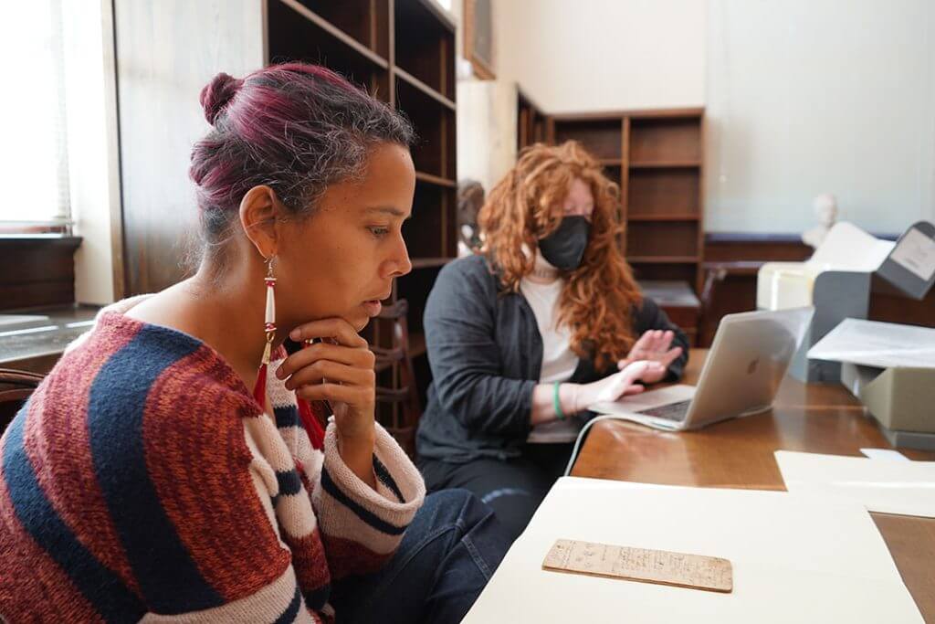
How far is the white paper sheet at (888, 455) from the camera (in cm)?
113.2
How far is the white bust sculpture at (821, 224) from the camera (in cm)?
525.0
